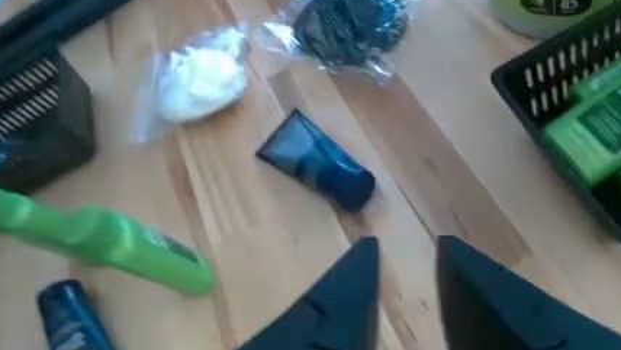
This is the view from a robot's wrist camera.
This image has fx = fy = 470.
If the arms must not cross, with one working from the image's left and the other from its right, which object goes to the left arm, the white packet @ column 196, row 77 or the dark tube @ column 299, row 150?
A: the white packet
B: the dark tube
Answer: A
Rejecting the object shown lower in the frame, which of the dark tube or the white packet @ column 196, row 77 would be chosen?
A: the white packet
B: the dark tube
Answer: A
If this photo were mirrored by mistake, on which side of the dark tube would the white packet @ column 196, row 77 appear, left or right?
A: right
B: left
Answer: A
